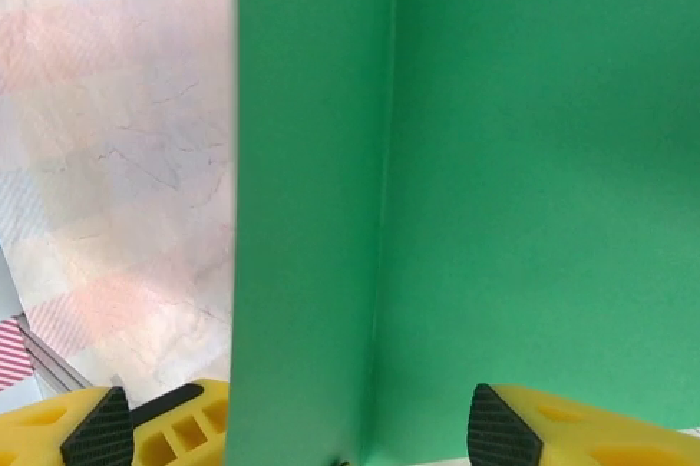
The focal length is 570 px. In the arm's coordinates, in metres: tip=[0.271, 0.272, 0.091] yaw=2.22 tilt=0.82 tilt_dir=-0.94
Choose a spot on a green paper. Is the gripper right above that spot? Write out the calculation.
Green paper: pixel (495, 185)
Going straight down, the gripper lands at: (527, 245)
Offset right in the picture ≈ -0.011 m
Offset up in the picture ≈ 0.013 m
Picture right, in the arm's axes = (cos(yaw), sin(yaw)) = (cos(2.22), sin(2.22)) = (-0.605, 0.797)
Picture up, in the arm's axes = (-sin(yaw), cos(yaw)) = (-0.797, -0.605)
Move = offset right * picture right + offset up * picture up = -0.011 * (-0.605, 0.797) + 0.013 * (-0.797, -0.605) = (-0.004, -0.017) m
Goal = tip + move = (0.271, 0.272) + (-0.004, -0.017) = (0.267, 0.255) m
Distance to move = sqrt((-0.004)^2 + (-0.017)^2) = 0.017 m
Lined up (within 0.02 m)? 0.017 < 0.02, so yes
